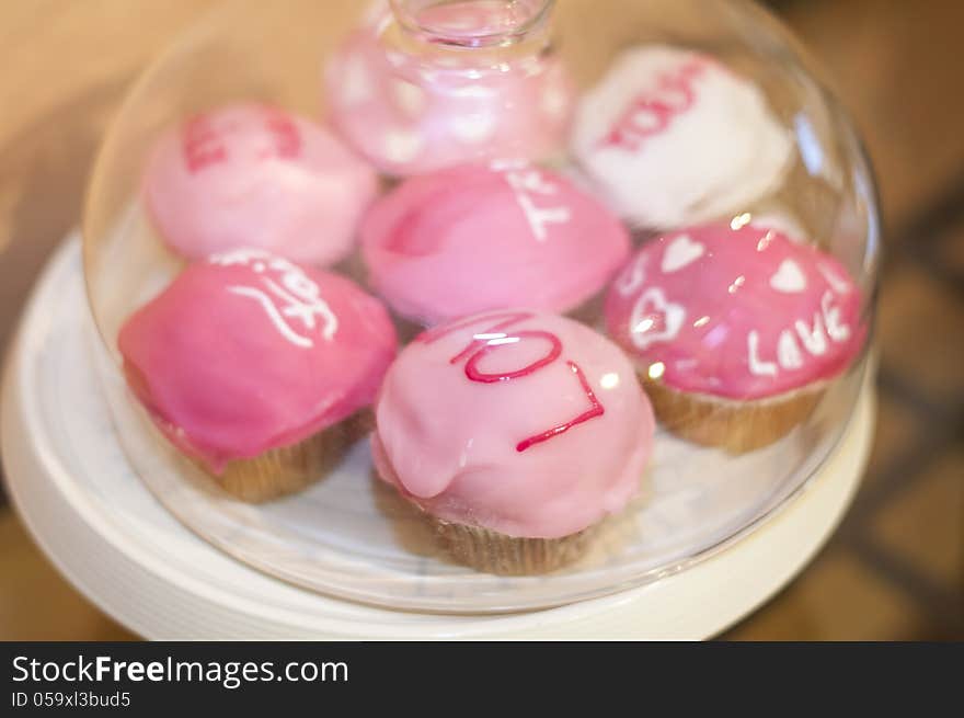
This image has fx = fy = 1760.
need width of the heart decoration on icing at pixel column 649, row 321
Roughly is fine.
16 millimetres
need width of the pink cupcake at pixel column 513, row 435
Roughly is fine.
72 millimetres
